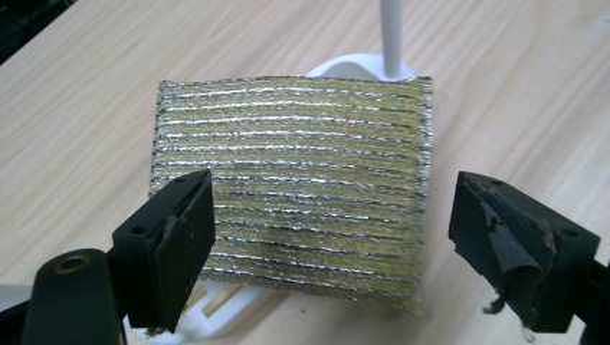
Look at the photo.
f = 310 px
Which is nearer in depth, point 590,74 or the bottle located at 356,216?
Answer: This image doesn't seem to have a bottle in it.
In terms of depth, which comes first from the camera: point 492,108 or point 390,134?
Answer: Point 390,134 is nearer the lens.
